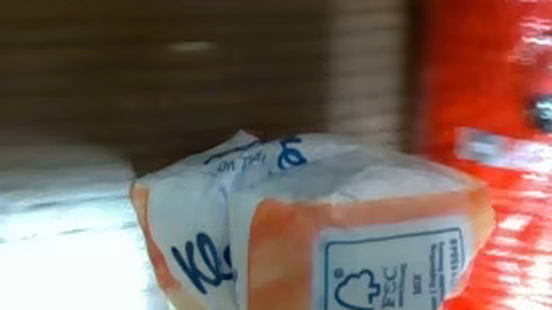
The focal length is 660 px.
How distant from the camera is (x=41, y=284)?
112 millimetres

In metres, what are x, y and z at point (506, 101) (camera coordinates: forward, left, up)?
(0.092, -0.033, 0.008)

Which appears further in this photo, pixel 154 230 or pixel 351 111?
pixel 351 111

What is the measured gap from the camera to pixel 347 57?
111 millimetres

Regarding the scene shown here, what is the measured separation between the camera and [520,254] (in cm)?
10.3

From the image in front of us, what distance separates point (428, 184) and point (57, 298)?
7.4cm

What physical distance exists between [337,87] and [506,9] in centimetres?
3.5

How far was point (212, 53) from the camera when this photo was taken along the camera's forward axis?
0.10 meters

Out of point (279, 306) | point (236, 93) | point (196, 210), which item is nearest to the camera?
point (279, 306)

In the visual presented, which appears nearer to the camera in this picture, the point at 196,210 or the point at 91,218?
the point at 196,210

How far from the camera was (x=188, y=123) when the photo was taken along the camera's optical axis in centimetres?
10.8

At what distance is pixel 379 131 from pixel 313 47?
0.02m

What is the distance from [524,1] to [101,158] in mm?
67

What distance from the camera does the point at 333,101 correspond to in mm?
114

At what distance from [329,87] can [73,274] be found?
5.4 centimetres

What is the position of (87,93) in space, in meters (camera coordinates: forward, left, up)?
(0.101, 0.028, 0.009)

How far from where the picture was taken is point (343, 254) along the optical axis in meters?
0.06

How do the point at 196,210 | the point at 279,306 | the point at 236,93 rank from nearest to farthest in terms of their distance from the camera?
the point at 279,306, the point at 196,210, the point at 236,93

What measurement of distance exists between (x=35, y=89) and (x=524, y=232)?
7.8cm

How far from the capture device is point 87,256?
4.42 inches

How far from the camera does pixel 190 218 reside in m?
0.09

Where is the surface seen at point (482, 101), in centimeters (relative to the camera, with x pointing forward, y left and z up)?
(9.4, -3.0, 0.8)

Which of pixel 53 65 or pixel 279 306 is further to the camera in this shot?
pixel 53 65
